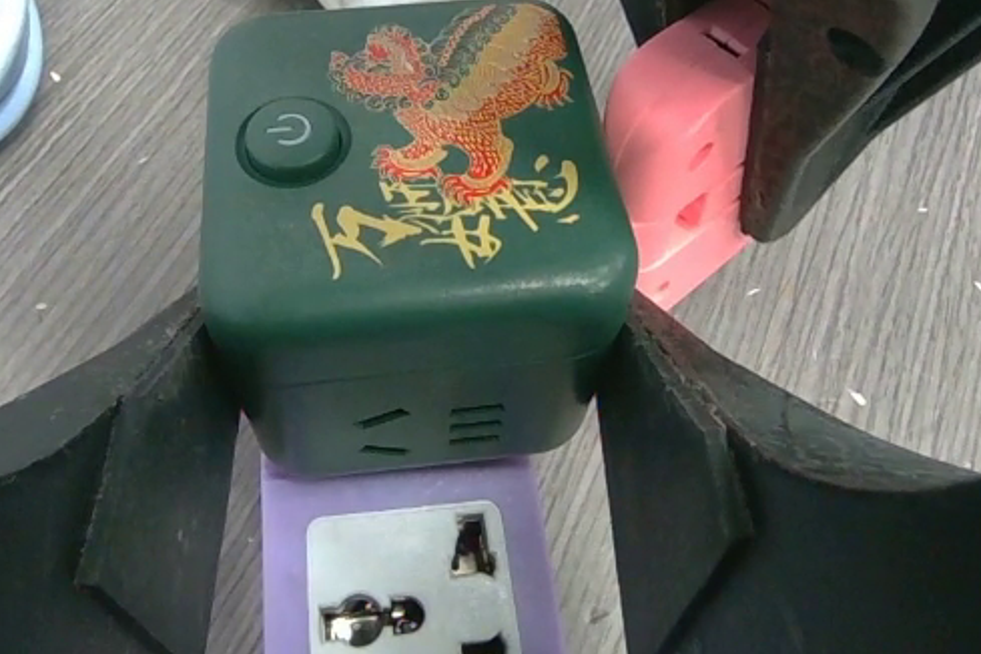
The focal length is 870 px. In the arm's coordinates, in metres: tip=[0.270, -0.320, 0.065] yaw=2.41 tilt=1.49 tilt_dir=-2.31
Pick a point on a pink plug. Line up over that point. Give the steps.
Pink plug: at (679, 107)
Going straight down, the gripper lands at: (418, 301)
Error right in the picture ≈ 0.039 m
Error up in the picture ≈ 0.015 m
Picture right, in the arm's axes = (cos(yaw), sin(yaw)) = (cos(2.41), sin(2.41)) = (-0.744, 0.668)
Picture up, in the arm's axes = (-sin(yaw), cos(yaw)) = (-0.668, -0.744)
Move = error right × picture right + error up × picture up = 0.039 × (-0.744, 0.668) + 0.015 × (-0.668, -0.744) = (-0.039, 0.015) m
Goal = tip + move = (0.270, -0.320) + (-0.039, 0.015) = (0.231, -0.305) m
Length of the move = √((-0.039)² + 0.015²) = 0.042 m
Lined up before the move (within 0.02 m)? 0.042 ≥ 0.02, so no
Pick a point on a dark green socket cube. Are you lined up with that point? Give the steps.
Dark green socket cube: at (418, 273)
Going straight down, the gripper lands at: (418, 301)
Error right in the picture ≈ -0.001 m
Error up in the picture ≈ -0.017 m (measured parallel to the ground, though from here the point appears above the landing spot)
Picture right, in the arm's axes = (cos(yaw), sin(yaw)) = (cos(2.41), sin(2.41)) = (-0.744, 0.668)
Picture up, in the arm's axes = (-sin(yaw), cos(yaw)) = (-0.668, -0.744)
Move = error right × picture right + error up × picture up = -0.001 × (-0.744, 0.668) + (-0.017) × (-0.668, -0.744) = (0.012, 0.012) m
Goal = tip + move = (0.270, -0.320) + (0.012, 0.012) = (0.282, -0.308) m
Length of the move = √(0.012² + 0.012²) = 0.017 m
Lined up (within 0.02 m)? 0.017 < 0.02, so yes
